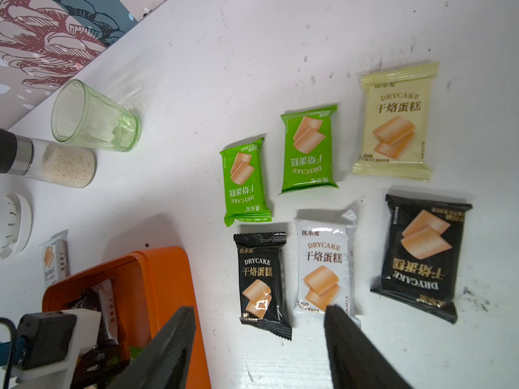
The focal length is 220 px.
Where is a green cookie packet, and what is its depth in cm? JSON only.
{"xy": [247, 207], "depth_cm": 22.1}
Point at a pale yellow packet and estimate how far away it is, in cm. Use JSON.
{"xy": [398, 89], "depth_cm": 17.8}
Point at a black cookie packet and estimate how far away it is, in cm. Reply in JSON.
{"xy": [419, 268], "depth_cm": 15.9}
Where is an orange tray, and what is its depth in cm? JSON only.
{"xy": [151, 276], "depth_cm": 20.9}
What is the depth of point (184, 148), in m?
0.284
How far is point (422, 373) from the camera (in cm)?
16.3
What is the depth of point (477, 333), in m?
0.153
